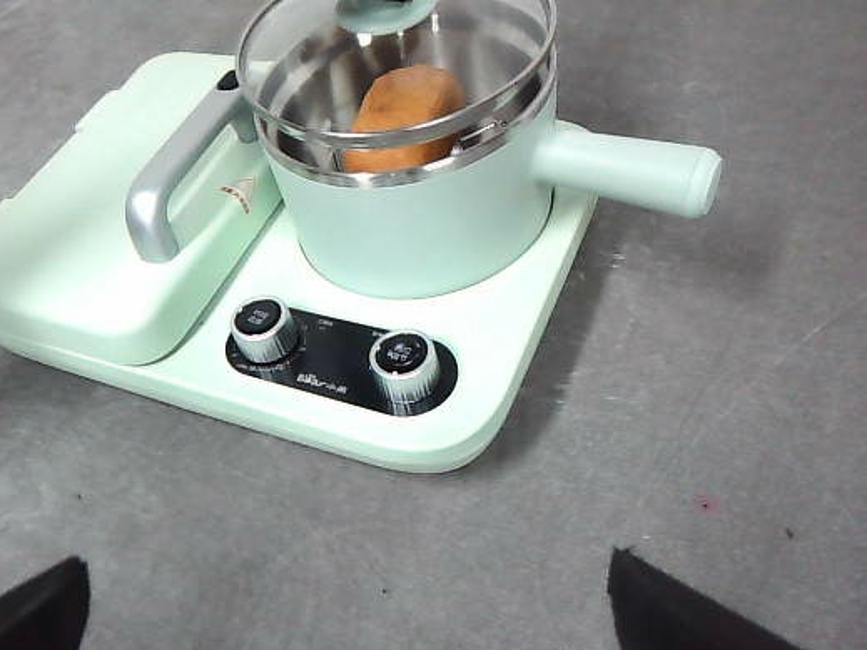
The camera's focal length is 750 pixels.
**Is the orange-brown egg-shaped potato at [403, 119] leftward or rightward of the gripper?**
right

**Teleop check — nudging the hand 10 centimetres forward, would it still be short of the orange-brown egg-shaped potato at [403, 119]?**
yes

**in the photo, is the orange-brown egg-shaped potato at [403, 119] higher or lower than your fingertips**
higher

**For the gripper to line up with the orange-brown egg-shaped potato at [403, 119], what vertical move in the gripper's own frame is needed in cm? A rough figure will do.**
up by 7

